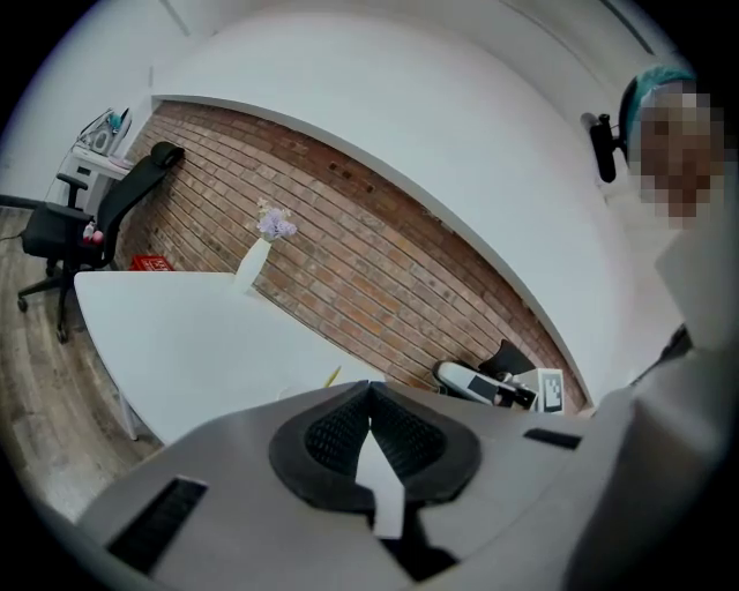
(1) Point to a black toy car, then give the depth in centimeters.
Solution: no black toy car visible
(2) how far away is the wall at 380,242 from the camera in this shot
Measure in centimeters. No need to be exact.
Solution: 71
